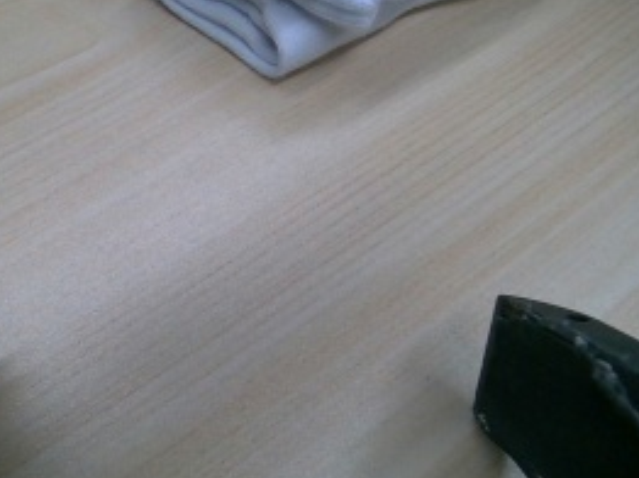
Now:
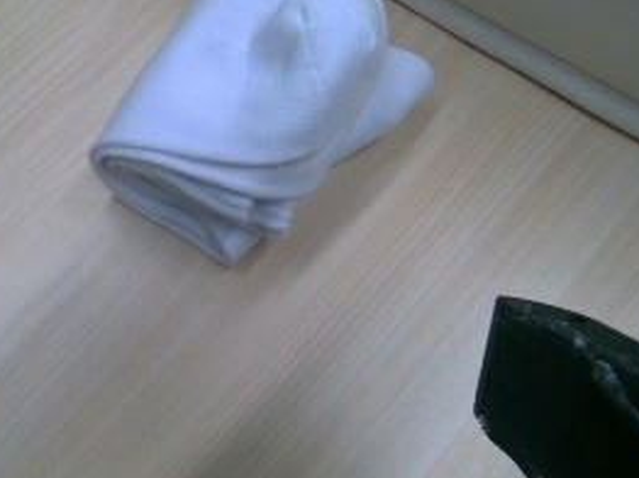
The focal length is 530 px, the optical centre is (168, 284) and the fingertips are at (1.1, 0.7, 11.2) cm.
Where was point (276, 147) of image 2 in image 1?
out of view
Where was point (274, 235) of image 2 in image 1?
[352, 23]
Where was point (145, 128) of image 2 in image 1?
out of view
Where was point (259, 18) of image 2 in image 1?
out of view
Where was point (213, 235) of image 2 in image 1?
[268, 30]
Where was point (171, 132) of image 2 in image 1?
out of view
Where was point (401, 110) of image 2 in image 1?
out of view
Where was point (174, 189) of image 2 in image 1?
out of view
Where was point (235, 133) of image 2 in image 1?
out of view
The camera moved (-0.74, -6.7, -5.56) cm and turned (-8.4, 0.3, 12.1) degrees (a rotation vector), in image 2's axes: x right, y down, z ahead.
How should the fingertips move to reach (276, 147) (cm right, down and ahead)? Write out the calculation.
In image 1: out of view, so can't triangulate
Depth ≈ 14.7 cm
Right of the camera = (x - centre x) * depth / focal length = (276 - 168) * 14.7 / 530 = 3.0 cm
Down from the camera = (y - centre y) * depth / focal length = (147 - 284) * 14.7 / 530 = -3.8 cm
Offset = (right, down, depth) - fingertips = (3.0, -3.8, 14.7) - (1.1, 0.7, 11.2) = (1.9, -4.5, 3.5) cm
Would the fingertips close on that exact spot? no
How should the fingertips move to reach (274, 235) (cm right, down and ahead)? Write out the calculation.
In image 1: (352, 23)
Lens distortion: small
Corrected for the turn = (352, 23) rotated by (8.4, -0.3, -12.1) degrees = (293, -118)
Parallax in y = -118 - 235 = -353 px
Pixels from centre = -118 - 284 = -402 px
Depth = (focal length * move down - pixels from centre * move ahead) / parallax = (530 * (-6.7) - (-402) * (-5.56)) / (-353) = (-3551 - 2235.12) / (-353) = -5786.12 / (-353) = 16.4 cm
Right of the camera = (x - centre x) * depth / focal length = (274 - 168) * 16.4 / 530 = 3.3 cm
Down from the camera = (y - centre y) * depth / focal length = (235 - 284) * 16.4 / 530 = -1.5 cm
Offset = (right, down, depth) - fingertips = (3.3, -1.5, 16.4) - (1.1, 0.7, 11.2) = (2.2, -2.2, 5.2) cm
Would the fingertips close on that exact spot? no
